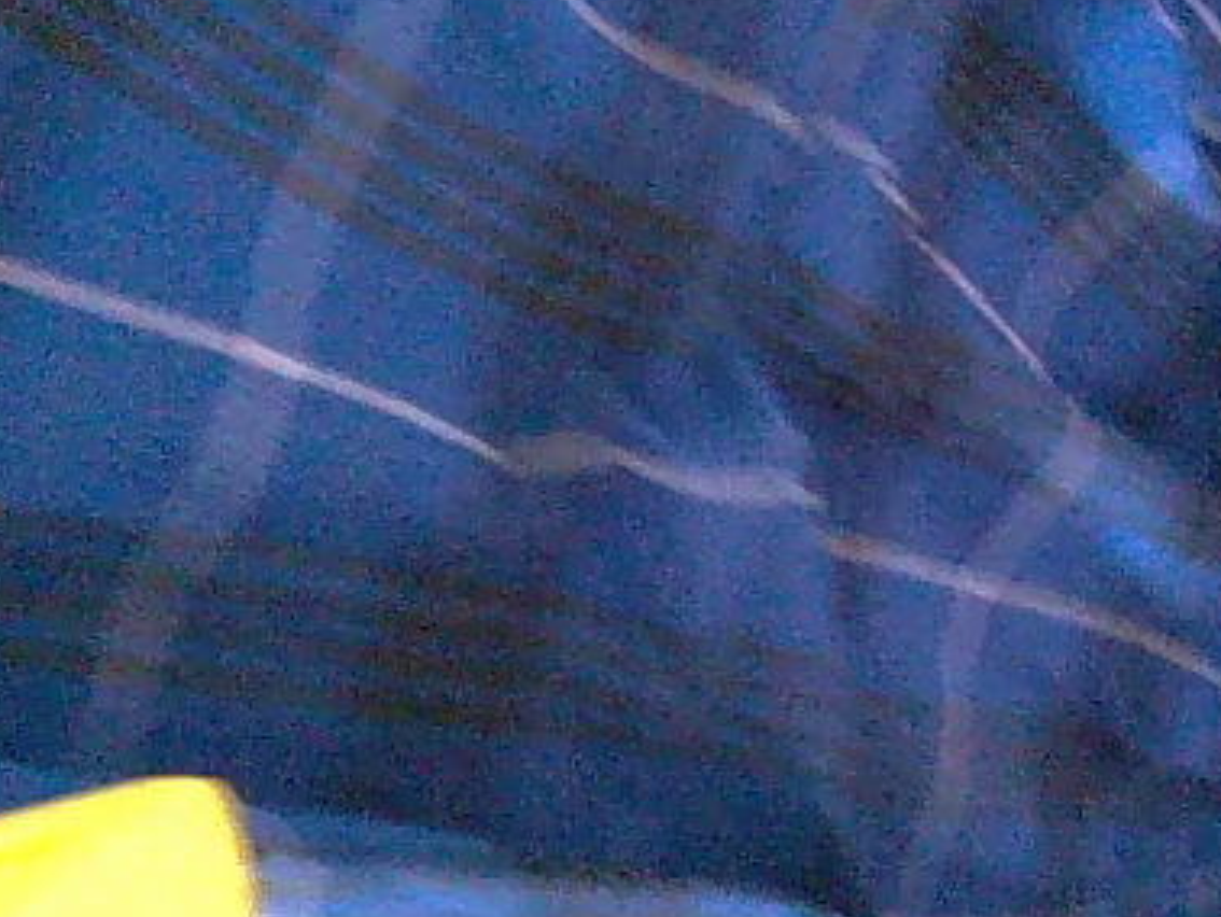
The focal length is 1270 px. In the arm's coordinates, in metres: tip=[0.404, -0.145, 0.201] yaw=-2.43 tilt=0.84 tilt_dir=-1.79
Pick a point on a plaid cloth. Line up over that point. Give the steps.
Plaid cloth: at (757, 392)
Going straight down, the gripper lands at: (161, 577)
Error right in the image: about 0.139 m
Error up in the image: about 0.034 m
Image right, in the arm's axes = (cos(yaw), sin(yaw)) = (cos(-2.43), sin(-2.43)) = (-0.757, -0.653)
Image up, in the arm's axes = (-sin(yaw), cos(yaw)) = (0.653, -0.757)
Move = error right * image right + error up * image up = 0.139 * (-0.757, -0.653) + 0.034 * (0.653, -0.757) = (-0.083, -0.117) m
Goal = tip + move = (0.404, -0.145) + (-0.083, -0.117) = (0.321, -0.262) m
Length of the move = sqrt((-0.083)^2 + (-0.117)^2) = 0.143 m
Lined up already (within 0.02 m)? 0.143 >= 0.02, so no
